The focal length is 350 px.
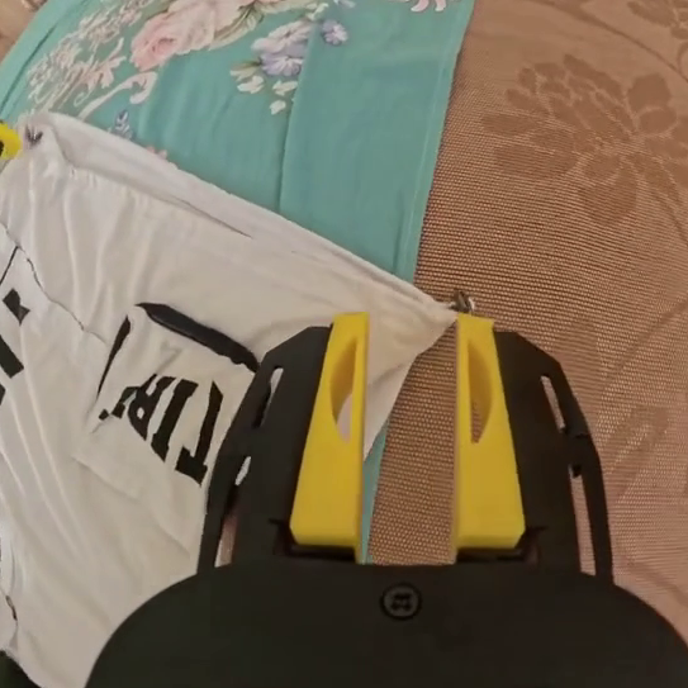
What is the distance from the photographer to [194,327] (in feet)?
0.754

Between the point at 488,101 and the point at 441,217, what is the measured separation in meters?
0.106

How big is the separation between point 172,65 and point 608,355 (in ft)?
1.510

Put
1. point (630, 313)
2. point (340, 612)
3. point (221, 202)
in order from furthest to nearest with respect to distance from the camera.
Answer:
point (221, 202), point (630, 313), point (340, 612)

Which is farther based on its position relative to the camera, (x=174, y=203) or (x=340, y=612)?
(x=174, y=203)

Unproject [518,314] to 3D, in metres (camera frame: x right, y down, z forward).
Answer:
(0.101, -0.016, 0.189)

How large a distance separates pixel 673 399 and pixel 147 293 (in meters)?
0.368

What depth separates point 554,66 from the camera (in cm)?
19.8

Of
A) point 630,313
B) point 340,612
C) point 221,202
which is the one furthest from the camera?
point 221,202

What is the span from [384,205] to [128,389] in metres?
0.220

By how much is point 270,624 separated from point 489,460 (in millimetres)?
52

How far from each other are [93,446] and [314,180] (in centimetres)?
25.9

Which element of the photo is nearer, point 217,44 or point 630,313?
point 630,313

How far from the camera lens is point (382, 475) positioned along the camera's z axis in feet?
0.644

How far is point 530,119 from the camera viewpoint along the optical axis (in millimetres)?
199

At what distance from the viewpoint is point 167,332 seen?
235mm

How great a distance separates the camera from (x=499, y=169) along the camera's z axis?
20.2 centimetres

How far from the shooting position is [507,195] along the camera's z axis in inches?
7.84

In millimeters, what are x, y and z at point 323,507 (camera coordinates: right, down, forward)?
(-5, 32, 67)

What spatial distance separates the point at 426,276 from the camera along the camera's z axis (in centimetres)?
20.4

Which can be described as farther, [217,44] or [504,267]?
[217,44]

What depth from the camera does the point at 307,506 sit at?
68 mm

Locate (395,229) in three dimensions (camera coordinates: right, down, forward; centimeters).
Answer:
(3.1, -7.0, 21.0)
